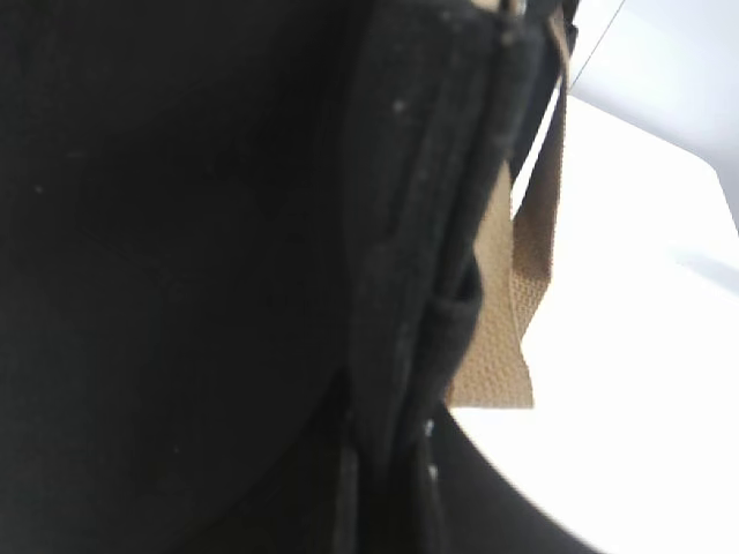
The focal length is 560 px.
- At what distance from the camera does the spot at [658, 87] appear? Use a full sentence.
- Along the camera's viewing axis, the spot at [658, 87] is 668 millimeters out.
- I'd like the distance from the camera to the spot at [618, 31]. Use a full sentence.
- The spot at [618, 31] has a depth from the camera of 664 millimeters.
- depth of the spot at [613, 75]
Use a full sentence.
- The photo places the spot at [613, 75] at a depth of 676 millimeters.
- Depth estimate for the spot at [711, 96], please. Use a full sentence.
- The range from the camera to the spot at [711, 96] is 667 millimeters.
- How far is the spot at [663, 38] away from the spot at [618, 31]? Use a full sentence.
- A string stretched from the spot at [663, 38] to the spot at [618, 31] would measure 49 millimeters.
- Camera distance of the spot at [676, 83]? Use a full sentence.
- The spot at [676, 83] lies at roughly 665 millimeters from the camera.
